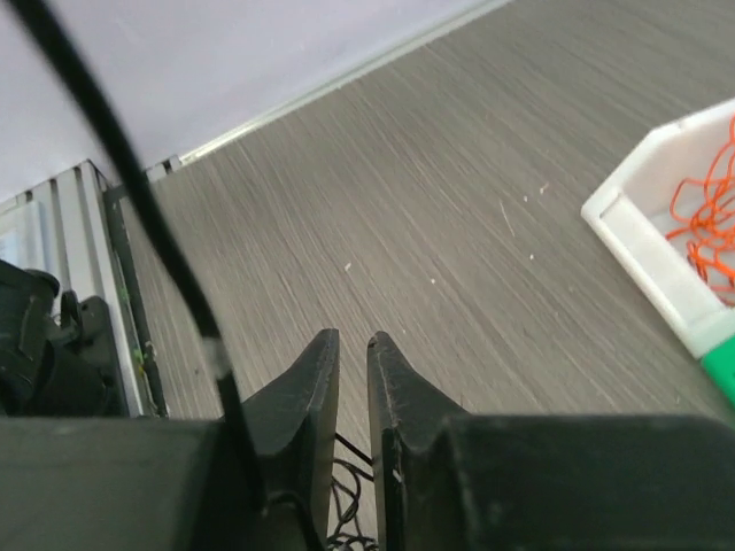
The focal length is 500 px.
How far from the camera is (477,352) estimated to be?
331mm

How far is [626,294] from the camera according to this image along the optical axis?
0.331 m

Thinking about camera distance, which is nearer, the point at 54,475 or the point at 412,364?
the point at 54,475

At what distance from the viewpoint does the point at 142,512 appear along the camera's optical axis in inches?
1.16

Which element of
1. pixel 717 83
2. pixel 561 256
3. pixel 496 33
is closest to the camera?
pixel 561 256

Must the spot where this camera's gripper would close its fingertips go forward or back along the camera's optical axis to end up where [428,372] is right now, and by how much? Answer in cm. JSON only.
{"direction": "forward", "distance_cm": 18.2}

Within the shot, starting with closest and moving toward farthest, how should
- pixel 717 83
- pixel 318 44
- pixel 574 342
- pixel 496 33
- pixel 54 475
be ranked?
pixel 54 475 < pixel 574 342 < pixel 717 83 < pixel 496 33 < pixel 318 44

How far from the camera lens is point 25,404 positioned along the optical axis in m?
0.286

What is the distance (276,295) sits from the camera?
396mm

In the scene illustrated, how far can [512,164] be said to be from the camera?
1.368ft

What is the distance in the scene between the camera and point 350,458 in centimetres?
31.1

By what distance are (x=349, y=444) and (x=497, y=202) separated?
219 mm

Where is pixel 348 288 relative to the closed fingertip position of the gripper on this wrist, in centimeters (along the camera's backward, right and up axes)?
(-23.5, -0.9, 1.0)

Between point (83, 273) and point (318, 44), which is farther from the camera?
point (318, 44)

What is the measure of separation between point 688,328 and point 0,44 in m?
0.596

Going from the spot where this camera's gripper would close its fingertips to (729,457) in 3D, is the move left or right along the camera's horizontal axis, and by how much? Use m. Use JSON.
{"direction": "right", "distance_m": 0.029}

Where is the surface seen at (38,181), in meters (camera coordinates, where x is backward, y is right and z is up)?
(-0.553, -0.372, 0.106)

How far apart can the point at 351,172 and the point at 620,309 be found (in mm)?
250

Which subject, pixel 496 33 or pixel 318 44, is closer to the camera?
pixel 496 33

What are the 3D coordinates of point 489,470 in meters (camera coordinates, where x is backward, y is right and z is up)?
(-0.032, 0.008, -0.012)

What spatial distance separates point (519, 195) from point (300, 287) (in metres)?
0.189

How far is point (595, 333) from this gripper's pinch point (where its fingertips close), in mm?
230

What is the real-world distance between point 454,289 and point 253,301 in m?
0.159

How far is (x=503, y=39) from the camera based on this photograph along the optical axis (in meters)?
0.515

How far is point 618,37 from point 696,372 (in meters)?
0.343

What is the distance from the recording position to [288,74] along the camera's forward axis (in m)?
0.598

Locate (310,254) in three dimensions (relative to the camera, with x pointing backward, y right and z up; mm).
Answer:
(-412, -47, 18)
